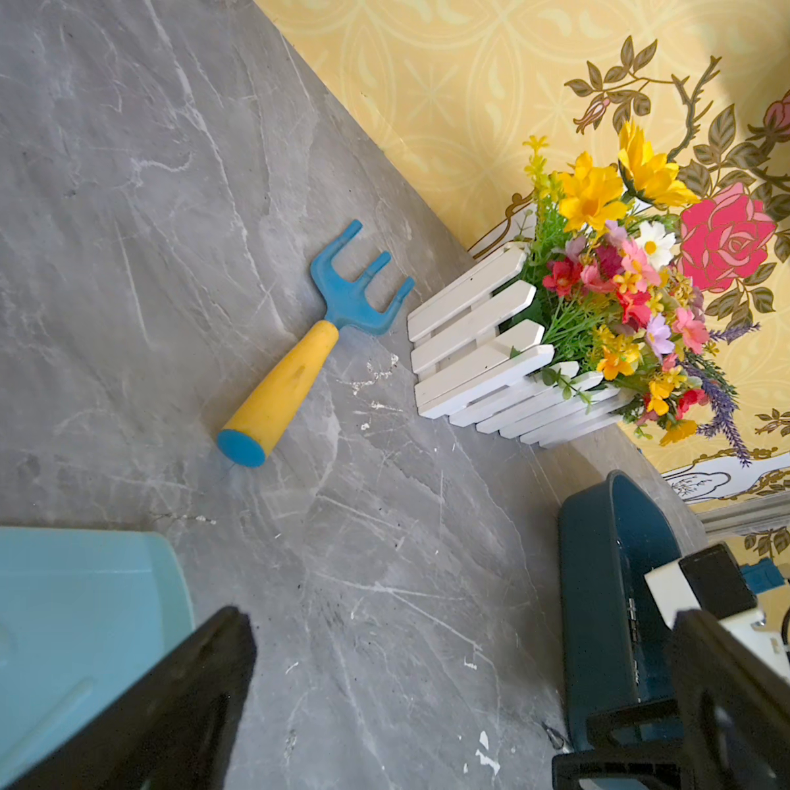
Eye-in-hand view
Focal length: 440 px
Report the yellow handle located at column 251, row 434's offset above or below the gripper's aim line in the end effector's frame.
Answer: Down: 0.029 m
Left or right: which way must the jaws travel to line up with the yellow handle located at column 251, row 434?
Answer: Left
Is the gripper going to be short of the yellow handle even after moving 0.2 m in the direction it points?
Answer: No
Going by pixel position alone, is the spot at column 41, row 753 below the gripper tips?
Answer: Yes
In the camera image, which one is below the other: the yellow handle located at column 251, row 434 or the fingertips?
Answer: The fingertips
